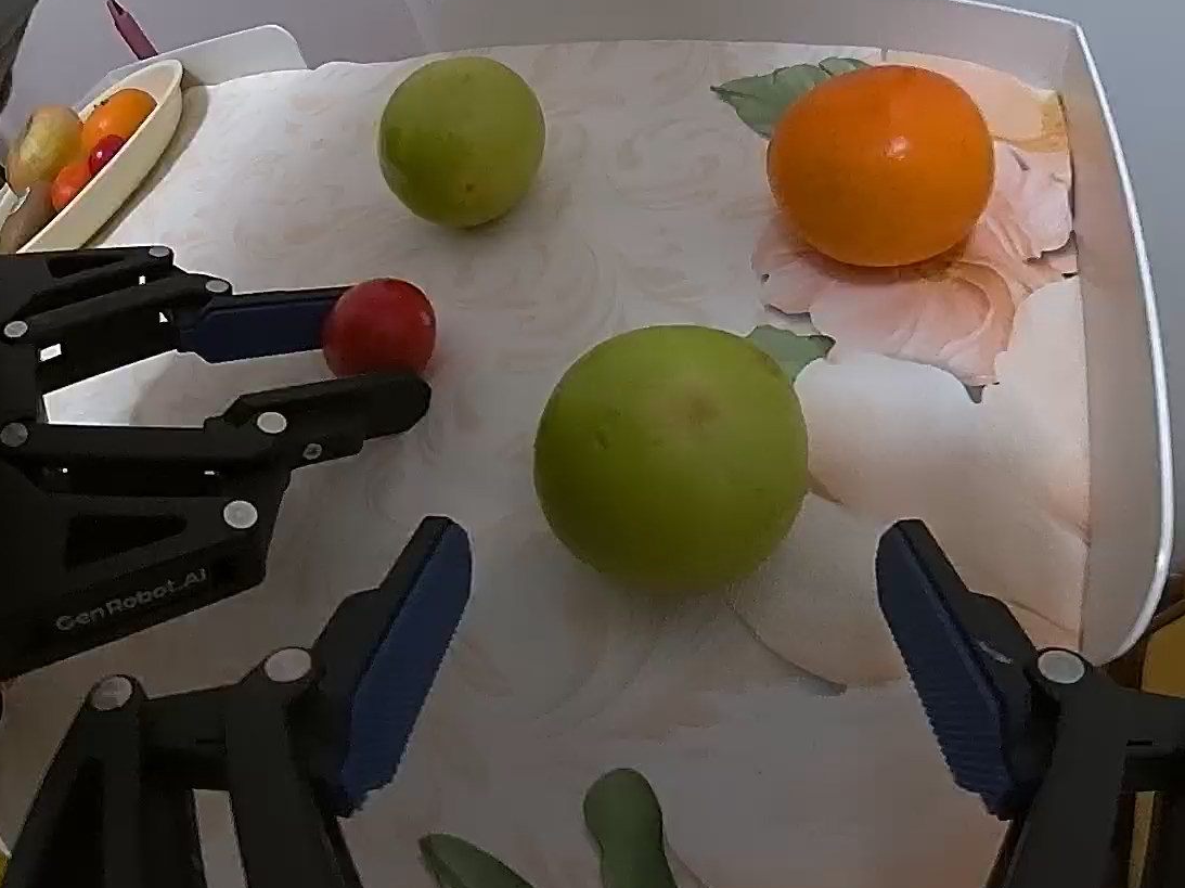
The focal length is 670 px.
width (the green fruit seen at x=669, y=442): 0.05 m.
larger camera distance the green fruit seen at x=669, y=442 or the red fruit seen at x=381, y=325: The red fruit.
